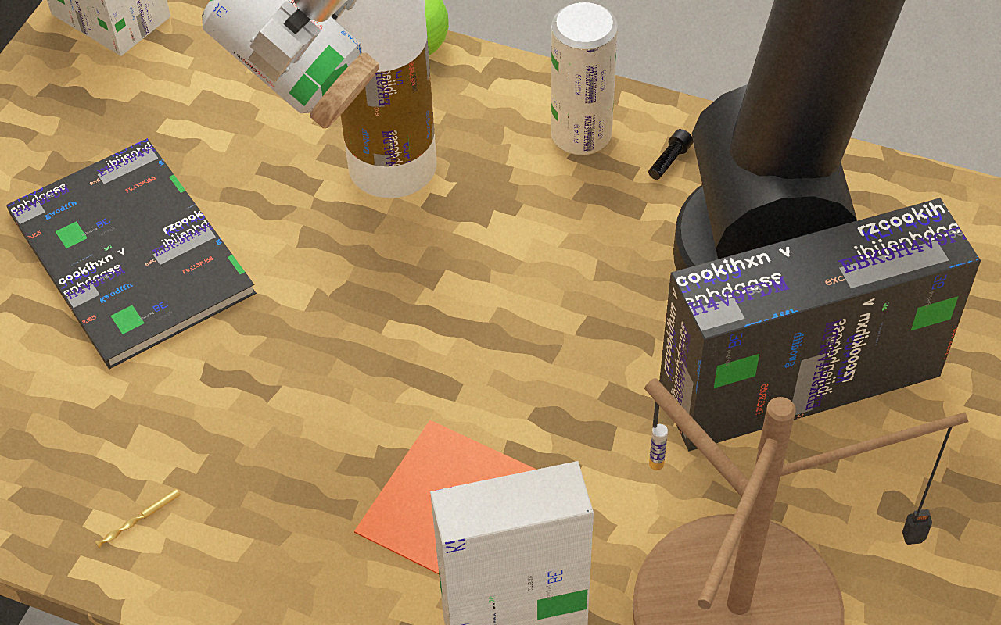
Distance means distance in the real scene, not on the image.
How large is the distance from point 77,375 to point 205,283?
124mm

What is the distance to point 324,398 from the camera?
4.154 feet

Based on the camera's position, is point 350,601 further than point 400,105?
No

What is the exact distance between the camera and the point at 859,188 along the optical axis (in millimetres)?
1381

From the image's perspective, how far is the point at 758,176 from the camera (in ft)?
3.96

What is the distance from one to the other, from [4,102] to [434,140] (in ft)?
1.30

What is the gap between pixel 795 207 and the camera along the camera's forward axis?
47.08 inches

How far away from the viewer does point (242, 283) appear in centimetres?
131.8

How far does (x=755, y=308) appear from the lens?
1127 mm

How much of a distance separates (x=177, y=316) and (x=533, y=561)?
41.6 centimetres

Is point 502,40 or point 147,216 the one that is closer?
point 147,216

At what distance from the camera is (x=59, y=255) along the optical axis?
4.391 feet

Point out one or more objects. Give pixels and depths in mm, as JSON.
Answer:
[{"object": "bolt", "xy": [671, 152], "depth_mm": 1389}]

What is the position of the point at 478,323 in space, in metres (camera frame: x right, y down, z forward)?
(-0.018, 0.008, 1.306)

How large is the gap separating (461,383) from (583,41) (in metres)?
0.29

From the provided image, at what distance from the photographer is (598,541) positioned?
1188 millimetres

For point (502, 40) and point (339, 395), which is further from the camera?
point (502, 40)

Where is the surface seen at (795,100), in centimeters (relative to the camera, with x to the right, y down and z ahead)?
(20.5, -14.7, 113.8)
